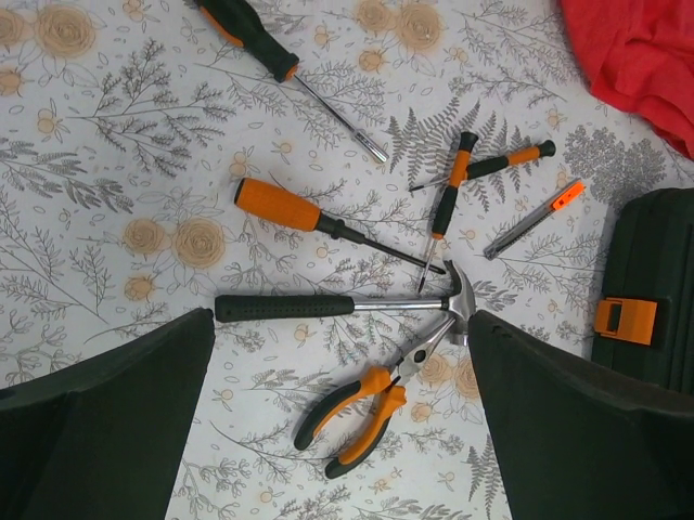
How wide should I open the fingers to get around the orange latch (mm)?
roughly 48 mm
Which lies at a shorter distance from the camera: the big orange screwdriver @ column 271, row 203 or the orange latch?
the big orange screwdriver
how far away is the hammer from the camera in this shot
I need it in mm.
roughly 314 mm
Please give distance of the big orange screwdriver @ column 271, row 203 from the hammer @ column 232, row 308. I need it in mm.
roughly 84 mm
